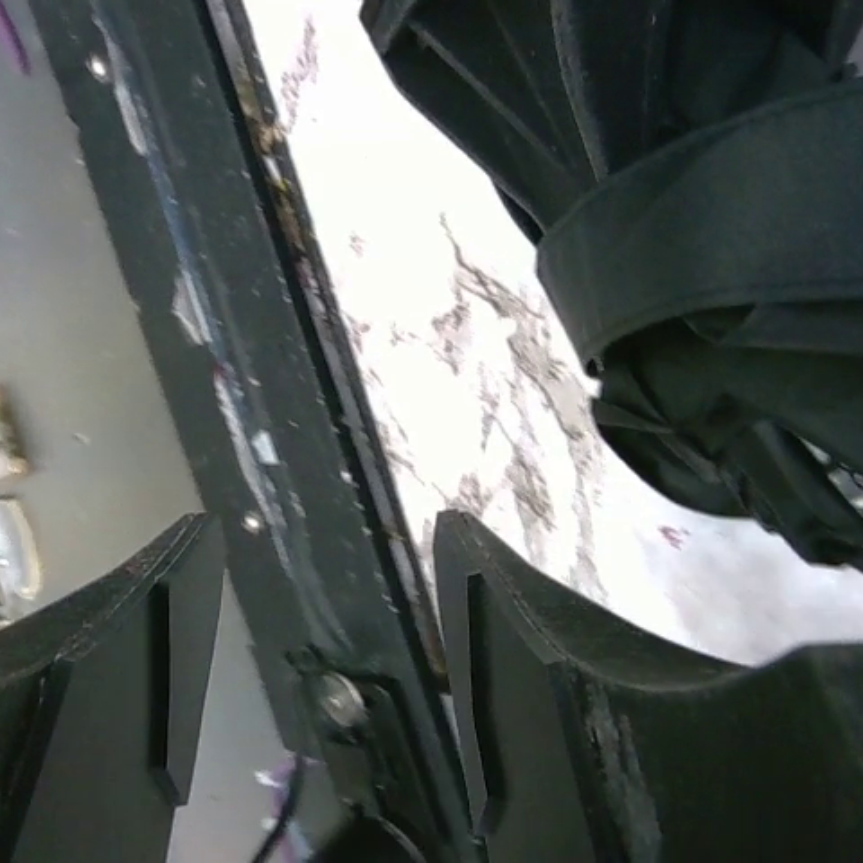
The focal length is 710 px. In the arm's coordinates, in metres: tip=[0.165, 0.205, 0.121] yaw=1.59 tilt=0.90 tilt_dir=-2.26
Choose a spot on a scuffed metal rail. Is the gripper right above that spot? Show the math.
Scuffed metal rail: at (263, 414)
Going straight down, the gripper lands at: (575, 412)
Offset right in the picture ~ -0.160 m
Offset up in the picture ~ -0.034 m
Picture right, in the arm's axes = (cos(yaw), sin(yaw)) = (cos(1.59), sin(1.59)) = (-0.019, 1.000)
Picture up, in the arm's axes = (-sin(yaw), cos(yaw)) = (-1.000, -0.019)
Move = offset right * picture right + offset up * picture up = -0.160 * (-0.019, 1.000) + (-0.034) * (-1.000, -0.019) = (0.037, -0.159) m
Target = tip + move = (0.165, 0.205) + (0.037, -0.159) = (0.202, 0.046) m
Length of the move = sqrt(0.037**2 + (-0.159)**2) = 0.163 m
Lined up (within 0.02 m)? 0.163 >= 0.02, so no
